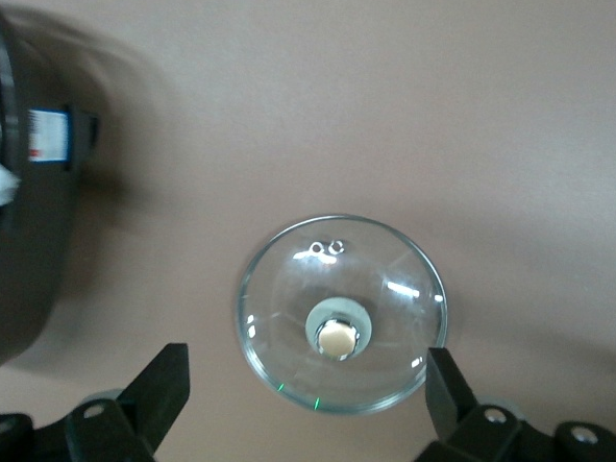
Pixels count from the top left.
The distance separating the lid at (341, 311) from the fingertips is 10.4 in.
